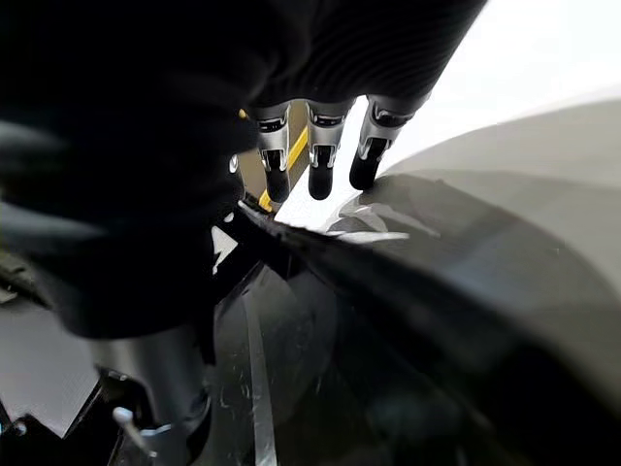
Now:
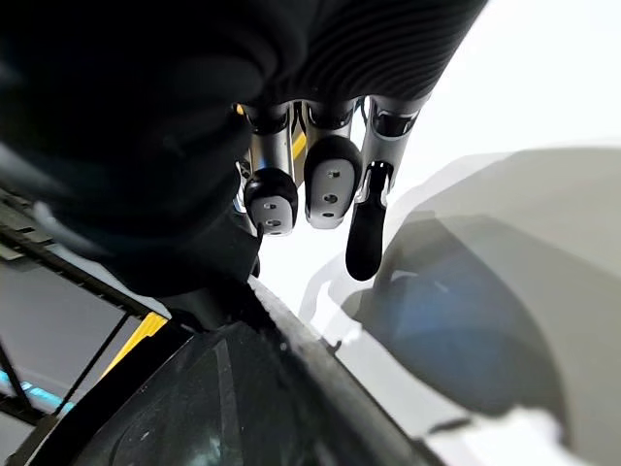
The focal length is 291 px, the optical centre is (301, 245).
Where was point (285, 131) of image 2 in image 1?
on the gripper
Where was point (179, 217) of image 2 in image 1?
on the gripper
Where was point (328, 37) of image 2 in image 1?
on the gripper
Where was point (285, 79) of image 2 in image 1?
on the gripper
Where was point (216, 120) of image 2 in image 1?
on the gripper
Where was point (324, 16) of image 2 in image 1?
on the gripper
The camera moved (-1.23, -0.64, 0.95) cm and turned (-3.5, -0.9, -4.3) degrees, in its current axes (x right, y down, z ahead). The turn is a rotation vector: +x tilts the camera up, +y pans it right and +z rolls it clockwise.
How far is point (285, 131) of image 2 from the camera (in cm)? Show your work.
In image 1: it moves with the camera, so can't triangulate
Depth ≈ 9.5 cm
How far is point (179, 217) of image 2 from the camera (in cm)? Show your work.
In image 1: it moves with the camera, so can't triangulate
Depth ≈ 5.9 cm
